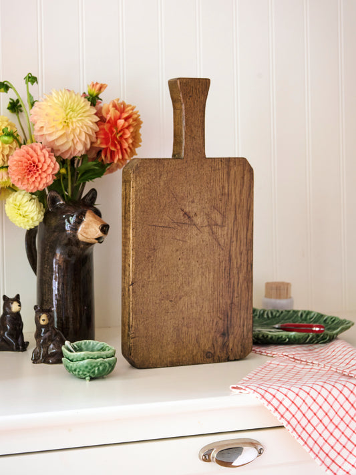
Quick check: width of the wooden cutting board seen at (188, 246)?
about 0.20m
Check the length of the green cabbage leaf bowl seen at (90, 367).
about 0.07m
How big is the small bear figurine seen at (47, 338) along its longest side?
about 0.09m
would the small glass jar seen at (278, 296) be more than 0.03m across
Return a boolean.
true
